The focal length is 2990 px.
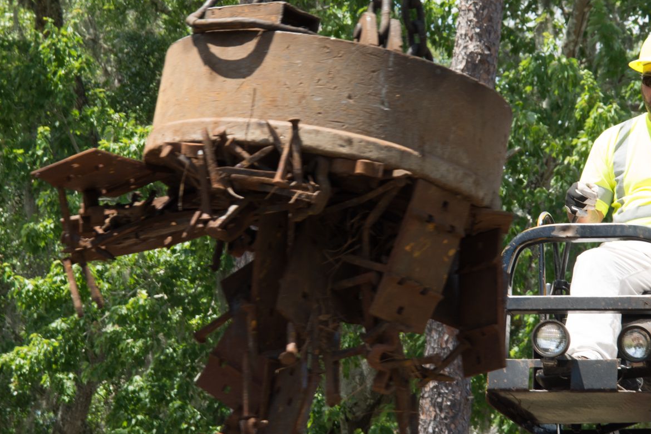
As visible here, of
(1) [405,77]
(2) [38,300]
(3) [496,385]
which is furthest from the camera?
(2) [38,300]

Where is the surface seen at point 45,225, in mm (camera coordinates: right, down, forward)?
(-2793, 80, 29954)

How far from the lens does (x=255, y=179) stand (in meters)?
6.35

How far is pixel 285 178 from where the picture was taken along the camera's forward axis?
20.8ft

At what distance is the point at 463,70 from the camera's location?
24.2 meters

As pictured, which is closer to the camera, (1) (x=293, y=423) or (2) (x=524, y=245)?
(1) (x=293, y=423)

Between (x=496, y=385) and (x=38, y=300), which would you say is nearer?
(x=496, y=385)

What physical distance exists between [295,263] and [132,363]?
23.5m

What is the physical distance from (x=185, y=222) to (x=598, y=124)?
68.1ft

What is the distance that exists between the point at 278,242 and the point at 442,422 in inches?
651

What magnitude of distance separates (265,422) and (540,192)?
21955 millimetres

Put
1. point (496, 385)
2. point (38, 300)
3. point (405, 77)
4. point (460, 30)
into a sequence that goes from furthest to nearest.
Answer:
point (38, 300), point (460, 30), point (496, 385), point (405, 77)

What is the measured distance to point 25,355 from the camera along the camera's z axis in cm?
2991

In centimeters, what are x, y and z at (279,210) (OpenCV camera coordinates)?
(-10, -2, 650)

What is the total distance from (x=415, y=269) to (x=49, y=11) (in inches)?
1269

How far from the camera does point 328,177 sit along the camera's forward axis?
256 inches

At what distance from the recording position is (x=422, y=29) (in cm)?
729

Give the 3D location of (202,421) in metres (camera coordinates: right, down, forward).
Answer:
(-1.21, 2.02, 29.58)

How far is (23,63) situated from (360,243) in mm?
26042

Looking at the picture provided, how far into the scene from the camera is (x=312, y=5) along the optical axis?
1340 inches

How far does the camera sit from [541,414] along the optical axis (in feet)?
34.1

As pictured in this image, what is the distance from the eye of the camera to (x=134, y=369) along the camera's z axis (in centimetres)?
3129

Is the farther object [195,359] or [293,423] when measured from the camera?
[195,359]
